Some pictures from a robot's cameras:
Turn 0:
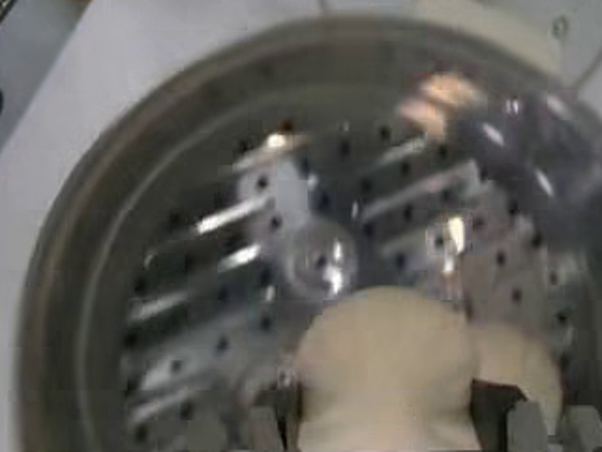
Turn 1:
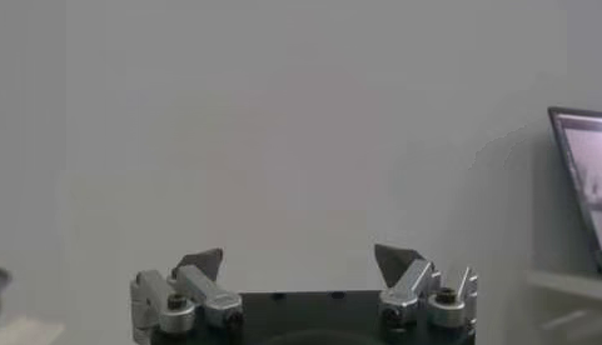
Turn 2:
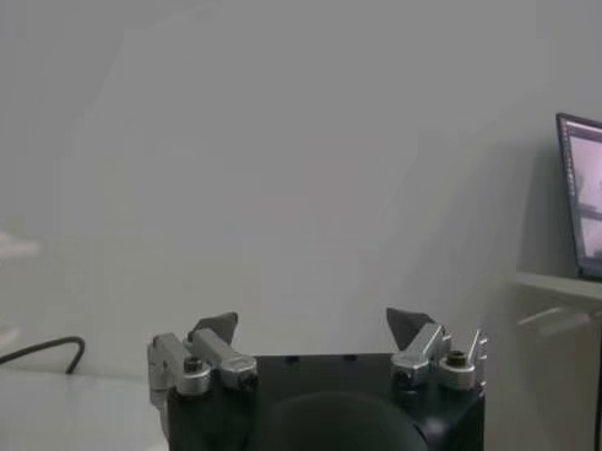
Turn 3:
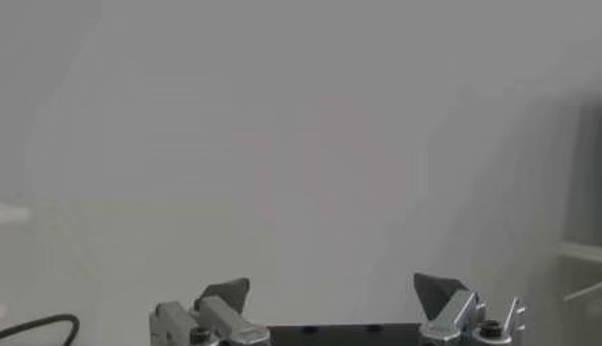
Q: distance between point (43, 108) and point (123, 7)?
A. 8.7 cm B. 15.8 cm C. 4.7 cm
B. 15.8 cm
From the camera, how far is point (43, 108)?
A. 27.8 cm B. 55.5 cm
B. 55.5 cm
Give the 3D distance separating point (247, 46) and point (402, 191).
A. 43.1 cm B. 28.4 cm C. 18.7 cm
B. 28.4 cm
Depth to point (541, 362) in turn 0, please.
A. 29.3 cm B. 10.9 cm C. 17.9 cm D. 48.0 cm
A. 29.3 cm
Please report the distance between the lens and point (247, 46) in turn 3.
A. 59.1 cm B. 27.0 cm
A. 59.1 cm
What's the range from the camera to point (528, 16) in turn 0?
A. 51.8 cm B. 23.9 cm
A. 51.8 cm
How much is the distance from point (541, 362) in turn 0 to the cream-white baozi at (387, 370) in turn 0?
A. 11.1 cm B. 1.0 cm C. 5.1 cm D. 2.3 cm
A. 11.1 cm
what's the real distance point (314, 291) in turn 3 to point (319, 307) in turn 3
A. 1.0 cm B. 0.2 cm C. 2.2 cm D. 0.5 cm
C. 2.2 cm
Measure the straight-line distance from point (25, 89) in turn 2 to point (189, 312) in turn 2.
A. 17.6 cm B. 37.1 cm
B. 37.1 cm
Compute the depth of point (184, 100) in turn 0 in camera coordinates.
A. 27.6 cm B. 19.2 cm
A. 27.6 cm
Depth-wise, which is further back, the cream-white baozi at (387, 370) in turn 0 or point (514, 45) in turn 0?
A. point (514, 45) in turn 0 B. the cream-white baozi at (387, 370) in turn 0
A. point (514, 45) in turn 0
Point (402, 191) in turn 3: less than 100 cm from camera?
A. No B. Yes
B. Yes
